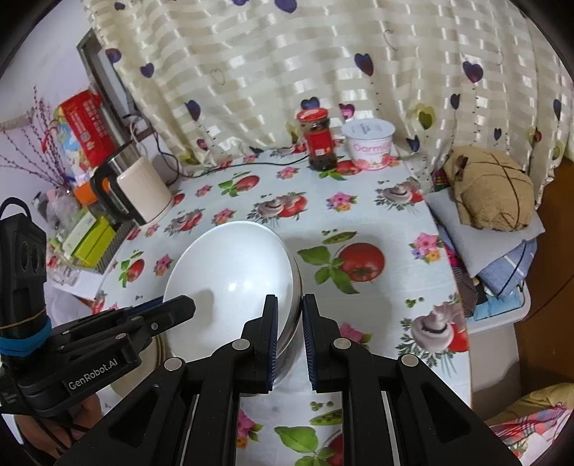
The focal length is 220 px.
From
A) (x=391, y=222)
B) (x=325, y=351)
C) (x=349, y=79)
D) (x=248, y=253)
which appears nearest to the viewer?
(x=325, y=351)

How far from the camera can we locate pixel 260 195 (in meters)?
0.470

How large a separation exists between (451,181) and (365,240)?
1.294ft

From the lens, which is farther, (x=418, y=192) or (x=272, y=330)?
(x=418, y=192)

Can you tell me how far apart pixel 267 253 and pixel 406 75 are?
495 millimetres

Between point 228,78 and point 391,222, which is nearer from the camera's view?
point 391,222

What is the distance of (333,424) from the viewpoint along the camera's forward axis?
6.84 inches

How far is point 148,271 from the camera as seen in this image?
41.8 centimetres

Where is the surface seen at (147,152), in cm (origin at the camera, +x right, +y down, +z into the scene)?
(-49.7, -32.7, 62.9)

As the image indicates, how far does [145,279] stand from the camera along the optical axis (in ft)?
1.331

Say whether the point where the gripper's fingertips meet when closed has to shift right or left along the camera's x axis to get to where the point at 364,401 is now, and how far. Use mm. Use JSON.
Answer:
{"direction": "right", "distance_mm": 21}

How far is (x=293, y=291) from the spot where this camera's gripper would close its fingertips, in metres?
0.013

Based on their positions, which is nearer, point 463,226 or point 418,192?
point 418,192

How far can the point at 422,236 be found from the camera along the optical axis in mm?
289

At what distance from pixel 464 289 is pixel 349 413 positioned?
61.1cm

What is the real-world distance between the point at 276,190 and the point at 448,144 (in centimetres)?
49.5

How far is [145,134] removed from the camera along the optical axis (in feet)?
1.915

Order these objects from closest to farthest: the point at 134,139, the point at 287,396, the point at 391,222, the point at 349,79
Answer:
the point at 287,396 → the point at 391,222 → the point at 349,79 → the point at 134,139

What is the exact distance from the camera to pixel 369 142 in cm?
37.0

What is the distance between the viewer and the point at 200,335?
0.154 m

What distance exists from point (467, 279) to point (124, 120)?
47.93 inches

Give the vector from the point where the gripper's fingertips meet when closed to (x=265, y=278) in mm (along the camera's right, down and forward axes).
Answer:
(-17, -10, 40)

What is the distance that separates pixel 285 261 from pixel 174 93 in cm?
58.1

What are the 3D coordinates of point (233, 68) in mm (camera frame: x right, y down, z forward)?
(-129, -430, 403)

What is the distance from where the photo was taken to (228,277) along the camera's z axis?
17.8cm

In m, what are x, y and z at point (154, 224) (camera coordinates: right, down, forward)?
(-0.370, -0.054, 0.542)

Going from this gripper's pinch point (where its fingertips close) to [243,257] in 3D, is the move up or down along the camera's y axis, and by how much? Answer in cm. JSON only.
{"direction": "up", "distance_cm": 2.5}
